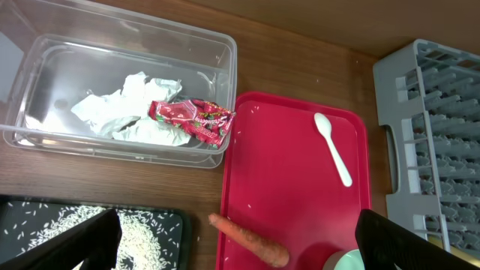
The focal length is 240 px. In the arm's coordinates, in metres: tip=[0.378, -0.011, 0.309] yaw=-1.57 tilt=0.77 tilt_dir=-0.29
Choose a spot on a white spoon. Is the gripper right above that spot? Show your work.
White spoon: pixel (324, 126)
Spot straight below the gripper: (186, 207)
Offset right in the picture ≈ 0.259 m
Offset up in the picture ≈ 0.157 m
Picture right, in the arm's axes = (cos(yaw), sin(yaw)) = (cos(-1.57), sin(-1.57)) = (0.001, -1.000)
Picture up, in the arm's axes = (-sin(yaw), cos(yaw)) = (1.000, 0.001)
Move = offset right × picture right + offset up × picture up = 0.259 × (0.001, -1.000) + 0.157 × (1.000, 0.001) = (0.157, -0.259) m
New position = tip + move = (0.378, -0.011) + (0.157, -0.259) = (0.535, -0.270) m
Length of the move = √(0.157² + (-0.259)²) = 0.303 m
Lined up (within 0.02 m)? 0.303 ≥ 0.02, so no
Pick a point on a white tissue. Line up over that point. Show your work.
White tissue: pixel (151, 131)
Spot straight below the gripper: (186, 207)
Offset right in the picture ≈ -0.064 m
Offset up in the picture ≈ 0.114 m
Picture right, in the arm's axes = (cos(yaw), sin(yaw)) = (cos(-1.57), sin(-1.57)) = (0.001, -1.000)
Picture up, in the arm's axes = (-sin(yaw), cos(yaw)) = (1.000, 0.001)
Move = offset right × picture right + offset up × picture up = -0.064 × (0.001, -1.000) + 0.114 × (1.000, 0.001) = (0.114, 0.064) m
New position = tip + move = (0.378, -0.011) + (0.114, 0.064) = (0.492, 0.053) m
Length of the move = √(0.114² + 0.064²) = 0.131 m
Lined up to begin with (within 0.02 m)? 0.131 ≥ 0.02, so no
